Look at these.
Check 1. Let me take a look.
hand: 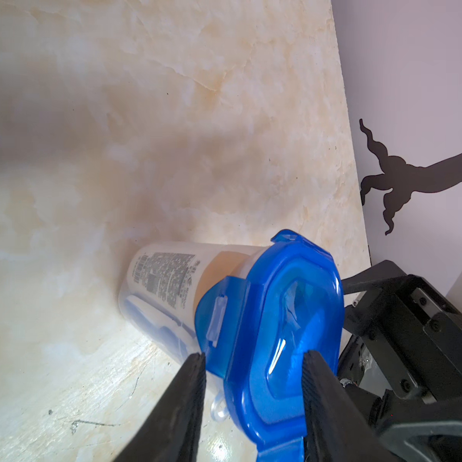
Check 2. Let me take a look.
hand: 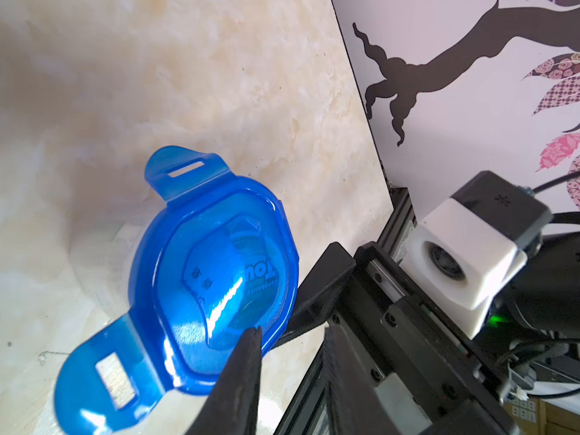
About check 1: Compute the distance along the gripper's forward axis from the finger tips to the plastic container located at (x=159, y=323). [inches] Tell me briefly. 2 in in the pointing direction.
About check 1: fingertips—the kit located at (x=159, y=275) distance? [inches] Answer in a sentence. I estimate 3 in.
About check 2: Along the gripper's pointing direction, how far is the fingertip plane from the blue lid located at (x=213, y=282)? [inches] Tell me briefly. Around 1 in to go.
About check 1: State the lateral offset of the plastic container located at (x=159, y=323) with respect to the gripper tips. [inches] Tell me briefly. Maybe 2 in left.
